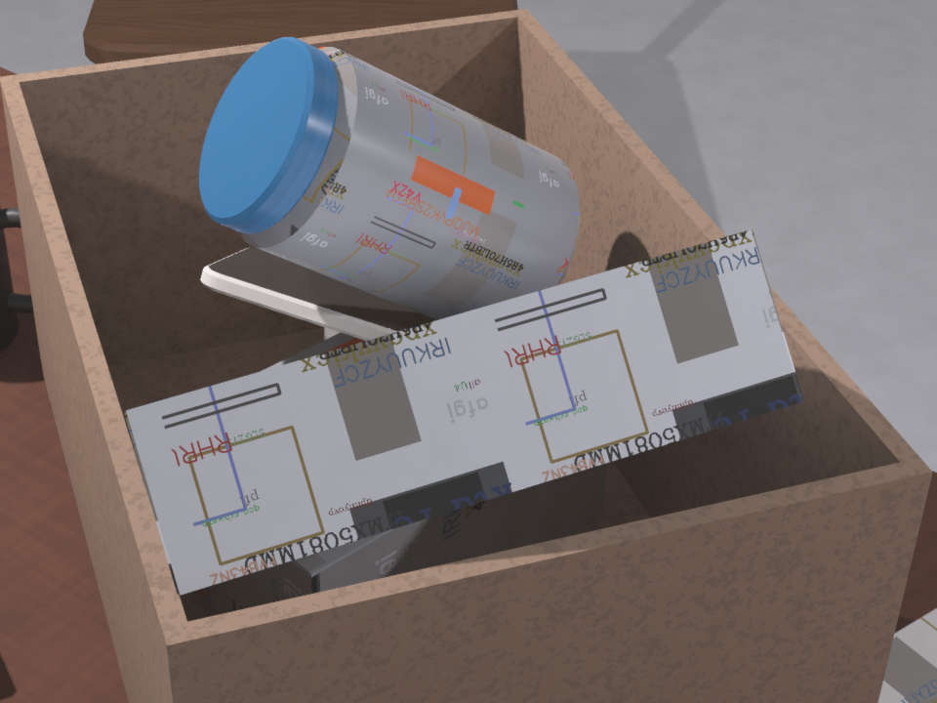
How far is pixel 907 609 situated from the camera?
2.537 ft

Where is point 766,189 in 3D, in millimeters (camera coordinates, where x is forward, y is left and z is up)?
(2418, -415, 225)

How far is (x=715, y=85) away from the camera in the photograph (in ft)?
8.763

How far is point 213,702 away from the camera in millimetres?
530

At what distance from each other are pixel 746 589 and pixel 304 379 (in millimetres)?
169

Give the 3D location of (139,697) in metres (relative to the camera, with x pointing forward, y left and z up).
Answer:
(0.656, 0.124, -0.131)

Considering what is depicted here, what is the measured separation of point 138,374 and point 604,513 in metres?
0.255

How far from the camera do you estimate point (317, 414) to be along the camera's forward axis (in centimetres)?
53.8

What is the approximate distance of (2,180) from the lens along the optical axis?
1.055 metres

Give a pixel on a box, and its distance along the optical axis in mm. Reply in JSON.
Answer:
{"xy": [461, 410], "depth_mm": 545}

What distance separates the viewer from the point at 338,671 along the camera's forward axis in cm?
54.1

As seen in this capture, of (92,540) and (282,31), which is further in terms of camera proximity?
(282,31)

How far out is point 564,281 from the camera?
2.847 feet

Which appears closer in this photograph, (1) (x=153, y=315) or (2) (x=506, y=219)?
(2) (x=506, y=219)

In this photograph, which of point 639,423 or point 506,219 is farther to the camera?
point 506,219

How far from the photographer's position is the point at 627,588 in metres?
0.565

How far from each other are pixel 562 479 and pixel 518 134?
0.208 metres

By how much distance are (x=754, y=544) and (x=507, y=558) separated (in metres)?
0.088
